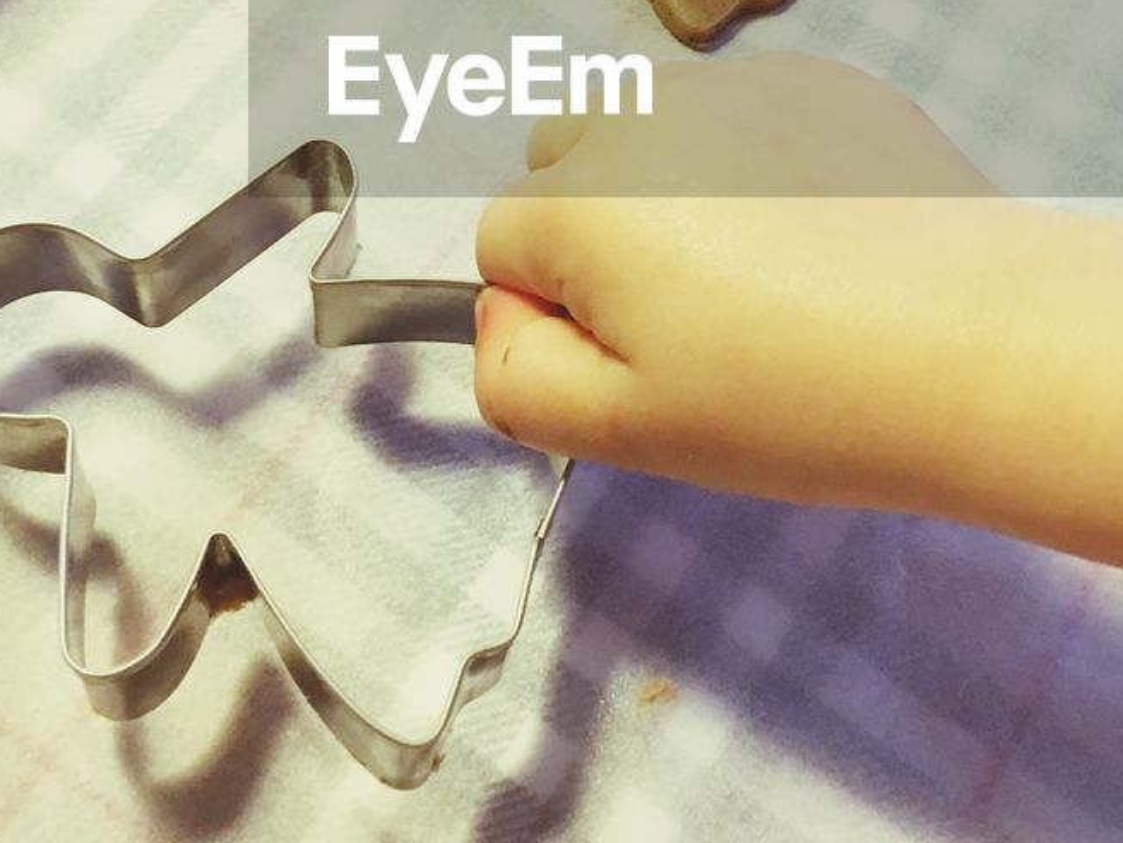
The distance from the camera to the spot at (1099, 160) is 33.3 cm.
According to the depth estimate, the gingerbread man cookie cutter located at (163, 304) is 30.8 cm from the camera.
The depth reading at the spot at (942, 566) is 29.7 cm.
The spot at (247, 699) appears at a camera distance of 28.5 cm.
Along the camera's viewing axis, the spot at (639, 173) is 28.0 cm out.
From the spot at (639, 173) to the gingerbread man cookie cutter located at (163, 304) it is 6.8 cm.
